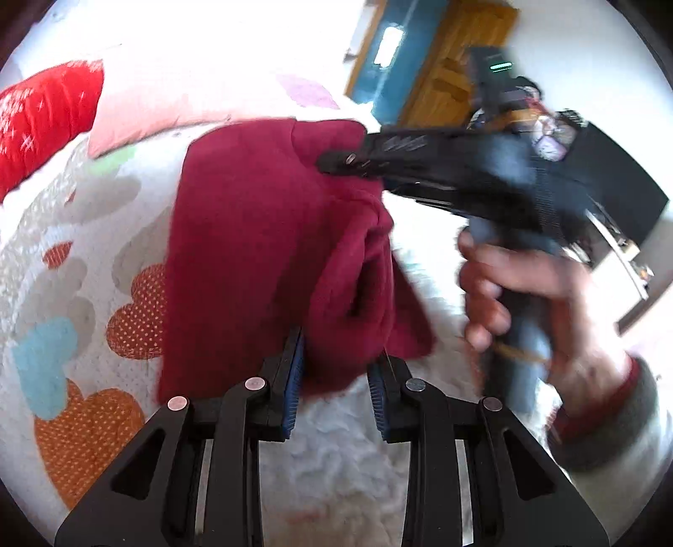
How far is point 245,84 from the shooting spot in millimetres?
344

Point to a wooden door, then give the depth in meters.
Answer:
(454, 72), 1.651 meters

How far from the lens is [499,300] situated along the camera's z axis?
11.7 centimetres

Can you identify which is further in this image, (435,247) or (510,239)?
(435,247)

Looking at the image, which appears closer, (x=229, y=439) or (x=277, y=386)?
(x=229, y=439)

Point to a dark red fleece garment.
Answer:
(261, 236)

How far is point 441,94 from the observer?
6.206 ft

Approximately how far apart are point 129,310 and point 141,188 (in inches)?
6.70

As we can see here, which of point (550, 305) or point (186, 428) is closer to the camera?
point (186, 428)

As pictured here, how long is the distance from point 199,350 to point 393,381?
0.328ft

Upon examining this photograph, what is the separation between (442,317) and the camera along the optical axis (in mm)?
232

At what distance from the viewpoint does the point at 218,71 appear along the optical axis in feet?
0.993

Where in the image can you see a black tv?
(610, 185)

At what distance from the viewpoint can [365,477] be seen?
128 millimetres

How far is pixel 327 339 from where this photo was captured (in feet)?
0.350

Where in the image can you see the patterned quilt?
(76, 269)

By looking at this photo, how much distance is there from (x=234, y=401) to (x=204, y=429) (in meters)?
0.015

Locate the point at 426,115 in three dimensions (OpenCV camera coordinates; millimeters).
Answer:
(952, -1619, 2146)

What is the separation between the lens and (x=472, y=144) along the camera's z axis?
8.6cm

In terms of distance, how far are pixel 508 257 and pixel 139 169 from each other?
392 millimetres

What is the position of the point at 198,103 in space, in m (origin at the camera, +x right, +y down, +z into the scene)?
(-0.216, -0.278, 0.310)
